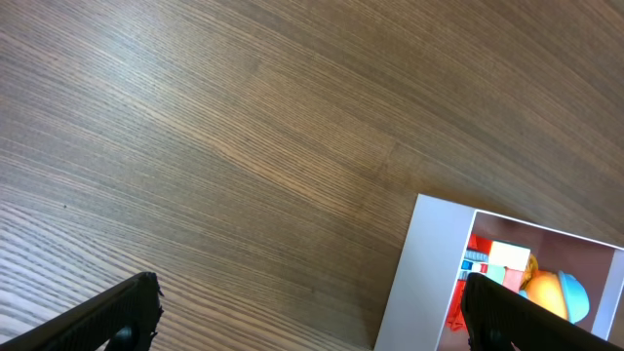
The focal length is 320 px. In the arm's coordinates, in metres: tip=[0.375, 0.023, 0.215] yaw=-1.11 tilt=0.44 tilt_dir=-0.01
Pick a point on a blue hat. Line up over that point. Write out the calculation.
Blue hat: pixel (575, 293)
Where the gripper would land: (263, 194)
Error right in the picture ≈ 0.326 m
Error up in the picture ≈ -0.105 m
Picture right, in the arm's axes = (cos(yaw), sin(yaw)) = (cos(-1.11), sin(-1.11)) = (0.445, -0.896)
Picture up, in the arm's axes = (-sin(yaw), cos(yaw)) = (0.896, 0.445)
Move = error right × picture right + error up × picture up = 0.326 × (0.445, -0.896) + (-0.105) × (0.896, 0.445) = (0.051, -0.339) m
Target = tip + move = (0.375, 0.023) + (0.051, -0.339) = (0.426, -0.316) m
Length of the move = √(0.051² + (-0.339)²) = 0.343 m
Lined up to begin with (within 0.02 m)? 0.343 ≥ 0.02, so no
